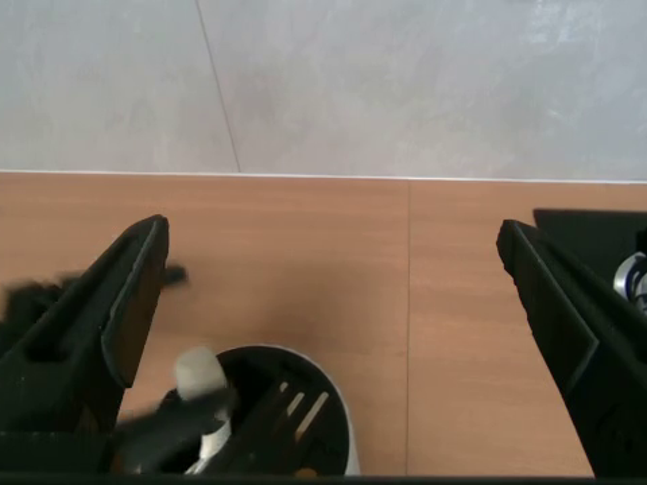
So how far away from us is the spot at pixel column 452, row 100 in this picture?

In camera coordinates, the spot at pixel column 452, row 100 has a depth of 65.6cm.

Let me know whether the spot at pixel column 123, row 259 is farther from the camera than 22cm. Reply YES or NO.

NO

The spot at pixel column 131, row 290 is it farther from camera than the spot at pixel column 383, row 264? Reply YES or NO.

NO

